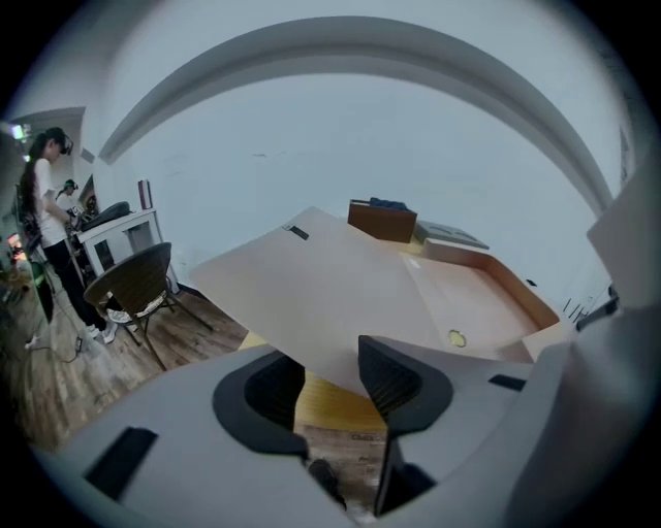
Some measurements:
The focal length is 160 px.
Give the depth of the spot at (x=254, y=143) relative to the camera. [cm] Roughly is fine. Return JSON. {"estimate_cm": 54}
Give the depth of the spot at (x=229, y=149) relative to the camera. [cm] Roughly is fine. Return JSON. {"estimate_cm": 56}
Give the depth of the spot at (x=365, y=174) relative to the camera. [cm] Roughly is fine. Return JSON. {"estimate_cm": 54}
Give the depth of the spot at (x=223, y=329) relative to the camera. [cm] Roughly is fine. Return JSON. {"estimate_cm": 103}
